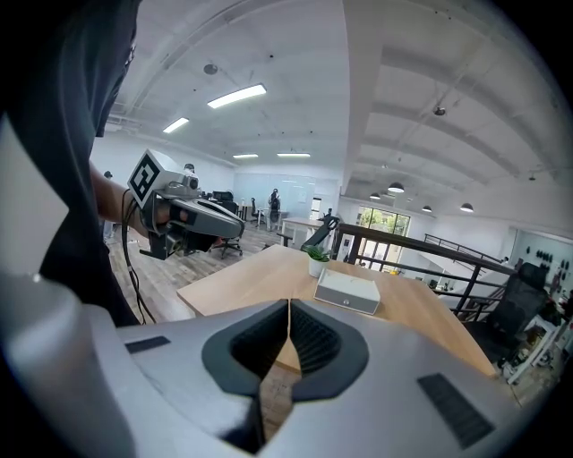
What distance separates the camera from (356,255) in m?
1.040

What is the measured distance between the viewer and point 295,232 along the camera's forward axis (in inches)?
146.25

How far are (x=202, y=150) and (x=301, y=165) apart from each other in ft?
13.425

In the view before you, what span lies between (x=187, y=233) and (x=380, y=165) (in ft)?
19.602

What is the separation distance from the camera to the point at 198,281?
0.486 meters

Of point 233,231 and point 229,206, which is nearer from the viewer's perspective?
point 233,231

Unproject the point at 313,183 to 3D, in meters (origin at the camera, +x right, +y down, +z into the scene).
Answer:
(1.070, -1.917, 5.110)

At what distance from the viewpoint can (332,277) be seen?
0.552 metres

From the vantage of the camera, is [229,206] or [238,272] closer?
[238,272]

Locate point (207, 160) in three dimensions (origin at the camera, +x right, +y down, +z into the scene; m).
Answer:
(-3.287, -2.971, 4.735)

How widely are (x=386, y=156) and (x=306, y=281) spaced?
200.32 inches

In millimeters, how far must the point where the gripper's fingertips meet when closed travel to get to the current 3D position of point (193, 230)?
140

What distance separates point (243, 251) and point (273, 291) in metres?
2.383

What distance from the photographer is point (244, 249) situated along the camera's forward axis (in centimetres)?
289.5

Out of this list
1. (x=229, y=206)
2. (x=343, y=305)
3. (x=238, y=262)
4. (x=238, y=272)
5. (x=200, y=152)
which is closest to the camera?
(x=343, y=305)

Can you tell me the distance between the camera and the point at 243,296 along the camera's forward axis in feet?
1.520

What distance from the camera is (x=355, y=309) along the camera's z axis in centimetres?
44.5

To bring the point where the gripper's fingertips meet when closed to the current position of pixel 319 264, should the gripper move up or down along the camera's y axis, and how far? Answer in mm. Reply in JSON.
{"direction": "down", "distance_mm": 109}

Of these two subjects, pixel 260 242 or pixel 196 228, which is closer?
pixel 196 228

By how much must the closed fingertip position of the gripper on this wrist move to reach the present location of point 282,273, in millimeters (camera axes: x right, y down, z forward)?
(-15, 159, 573)

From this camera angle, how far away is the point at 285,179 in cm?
536.3

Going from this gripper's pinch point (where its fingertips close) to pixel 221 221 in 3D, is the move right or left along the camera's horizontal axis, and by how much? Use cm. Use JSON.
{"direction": "left", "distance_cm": 7.8}

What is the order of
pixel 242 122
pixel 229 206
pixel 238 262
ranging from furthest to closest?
pixel 242 122
pixel 229 206
pixel 238 262

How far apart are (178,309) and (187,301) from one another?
1112 millimetres

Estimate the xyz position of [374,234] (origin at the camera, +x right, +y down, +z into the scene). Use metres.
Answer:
(0.699, 0.021, 0.964)

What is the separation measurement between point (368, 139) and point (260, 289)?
181.26 inches

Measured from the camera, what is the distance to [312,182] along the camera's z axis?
512.0 centimetres
